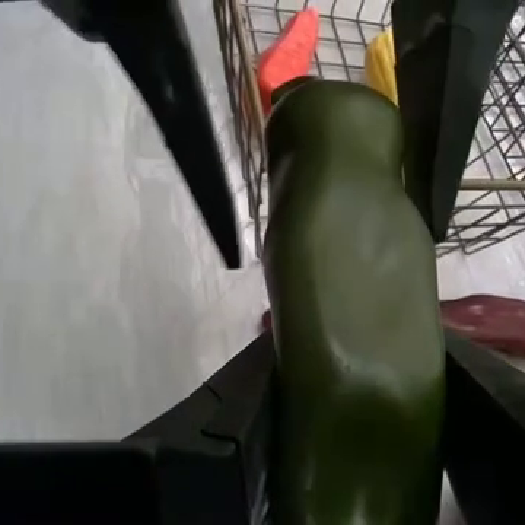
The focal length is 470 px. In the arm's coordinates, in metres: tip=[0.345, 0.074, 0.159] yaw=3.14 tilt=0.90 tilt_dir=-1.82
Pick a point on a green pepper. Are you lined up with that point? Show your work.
Green pepper: pixel (350, 255)
Where the gripper would land, going straight down: (352, 345)
Error right in the image ≈ -0.012 m
Error up in the image ≈ 0.005 m
Image right, in the arm's axes = (cos(yaw), sin(yaw)) = (cos(3.14), sin(3.14)) = (-1.000, 0.002)
Image up, in the arm's axes = (-sin(yaw), cos(yaw)) = (-0.002, -1.000)
Move = error right × image right + error up × image up = -0.012 × (-1.000, 0.002) + 0.005 × (-0.002, -1.000) = (0.012, -0.005) m
Goal = tip + move = (0.345, 0.074) + (0.012, -0.005) = (0.357, 0.069) m
Distance to move = √(0.012² + (-0.005)²) = 0.013 m
Lined up (within 0.02 m)? 0.013 < 0.02, so yes
